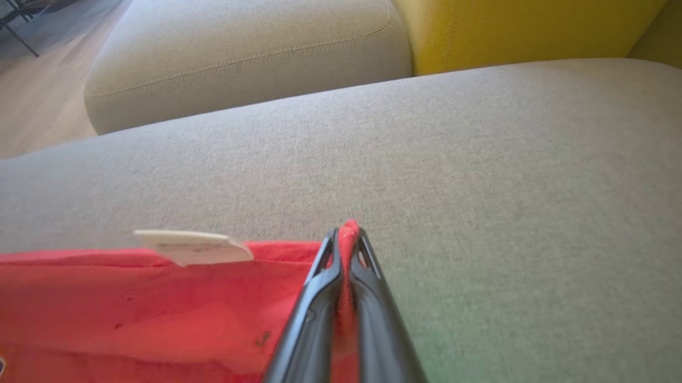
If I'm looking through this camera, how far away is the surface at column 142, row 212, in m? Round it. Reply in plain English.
The camera is separated from the surface at column 142, row 212 by 0.20 metres.

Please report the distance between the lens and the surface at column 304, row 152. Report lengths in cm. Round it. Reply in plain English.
From the viewpoint of this photo, the surface at column 304, row 152 is 21 centimetres away.

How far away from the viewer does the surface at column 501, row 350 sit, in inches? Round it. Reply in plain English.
Along the camera's viewing axis, the surface at column 501, row 350 is 5 inches out.

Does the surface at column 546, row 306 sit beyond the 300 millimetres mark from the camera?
no

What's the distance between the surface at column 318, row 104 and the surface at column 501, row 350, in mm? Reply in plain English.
In the real scene, the surface at column 318, row 104 and the surface at column 501, row 350 are separated by 229 millimetres, point to point.

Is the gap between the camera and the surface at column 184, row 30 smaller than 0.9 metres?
yes

